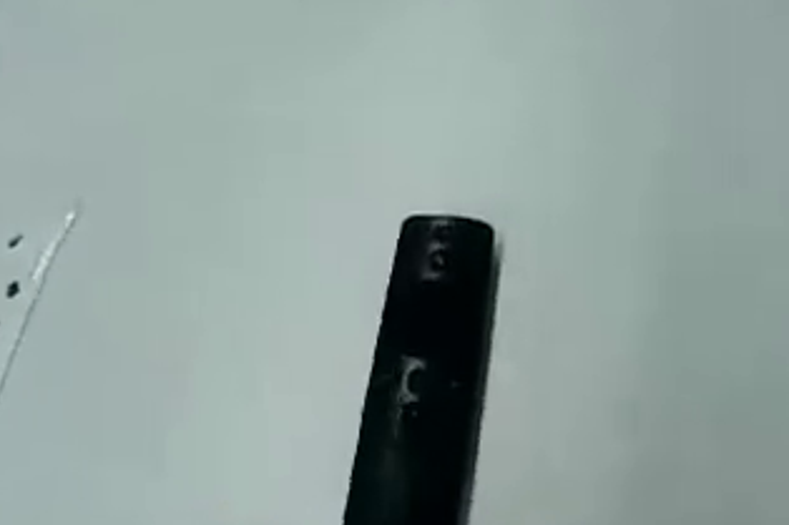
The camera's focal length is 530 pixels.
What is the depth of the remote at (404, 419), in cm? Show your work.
True size ≈ 4.0 cm
Edge pixels: (362, 413), (479, 432)
Size in the image = √((479 - 362)² + (432 - 413)²) = 119 px
Distance = focal length × true size / size in the image = 530 × 4.0 / 119 = 17.8 cm
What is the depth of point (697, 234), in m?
0.211
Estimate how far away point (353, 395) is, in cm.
19.3
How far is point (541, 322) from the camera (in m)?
0.199
